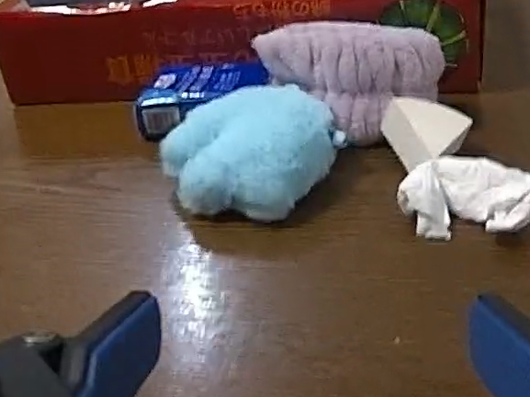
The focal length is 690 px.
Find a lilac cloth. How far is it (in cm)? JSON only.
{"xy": [353, 66], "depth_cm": 34.9}
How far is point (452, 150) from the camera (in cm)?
33.0
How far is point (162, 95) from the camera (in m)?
0.380
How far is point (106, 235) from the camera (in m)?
0.311
